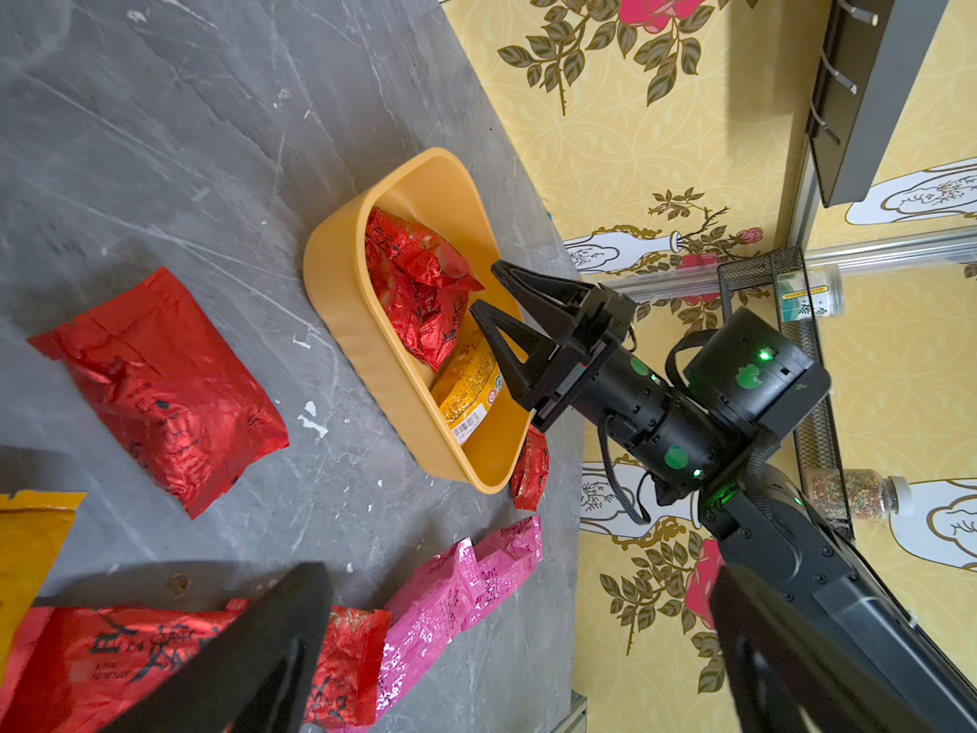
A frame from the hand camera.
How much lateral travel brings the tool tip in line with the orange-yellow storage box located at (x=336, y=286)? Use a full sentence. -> The TCP must translate sideways to align with the orange-yellow storage box located at (x=336, y=286), by 10.3 cm to the left.
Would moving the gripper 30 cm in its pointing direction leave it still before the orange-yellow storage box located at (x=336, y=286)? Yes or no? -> No.
